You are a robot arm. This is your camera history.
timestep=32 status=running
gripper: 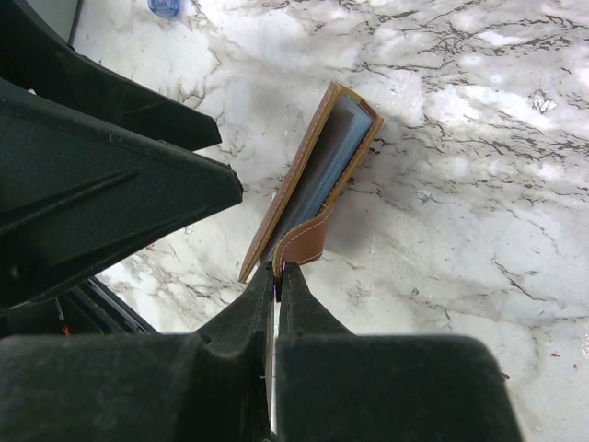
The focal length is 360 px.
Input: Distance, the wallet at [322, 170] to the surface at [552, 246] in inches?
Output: Close to 4.6 in.
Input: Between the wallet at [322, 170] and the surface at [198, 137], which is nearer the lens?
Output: The wallet at [322, 170] sits closer.
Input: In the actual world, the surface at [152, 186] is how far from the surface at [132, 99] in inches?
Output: Somewhere around 3.7 in.
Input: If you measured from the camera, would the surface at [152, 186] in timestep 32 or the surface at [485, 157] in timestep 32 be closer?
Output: That's the surface at [152, 186] in timestep 32.
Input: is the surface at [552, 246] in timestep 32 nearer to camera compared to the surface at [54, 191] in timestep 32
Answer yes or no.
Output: no
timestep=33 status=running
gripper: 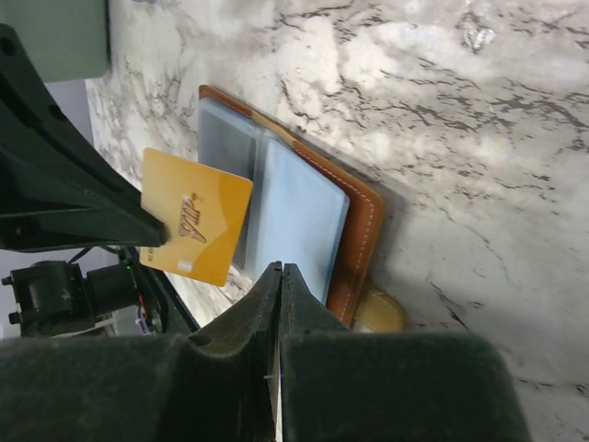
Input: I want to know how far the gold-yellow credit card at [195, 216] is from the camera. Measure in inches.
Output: It's roughly 7.7 in from the lens.
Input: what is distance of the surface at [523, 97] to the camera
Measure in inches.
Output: It's 3.7 in away.
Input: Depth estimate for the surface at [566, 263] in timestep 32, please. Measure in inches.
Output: That's 6.7 in.
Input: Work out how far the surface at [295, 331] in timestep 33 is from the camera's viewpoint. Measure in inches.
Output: Somewhere near 3.1 in.
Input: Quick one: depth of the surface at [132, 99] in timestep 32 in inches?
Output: About 7.3 in.
